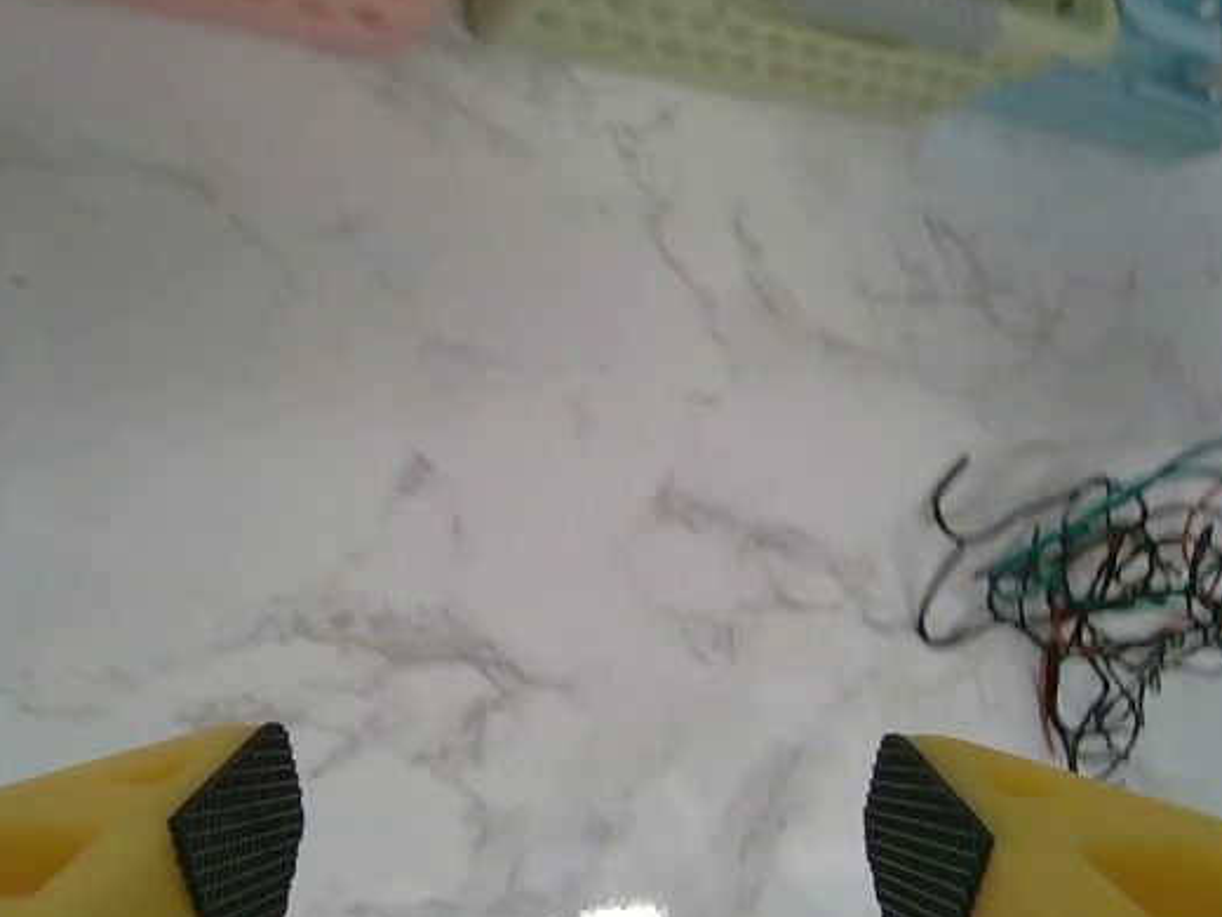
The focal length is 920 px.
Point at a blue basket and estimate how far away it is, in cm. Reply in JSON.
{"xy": [1220, 62], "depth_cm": 33.0}
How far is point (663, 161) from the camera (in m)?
0.311
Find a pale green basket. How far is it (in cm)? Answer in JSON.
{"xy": [870, 24], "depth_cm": 25.7}
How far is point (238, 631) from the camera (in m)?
0.231
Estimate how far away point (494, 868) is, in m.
0.257
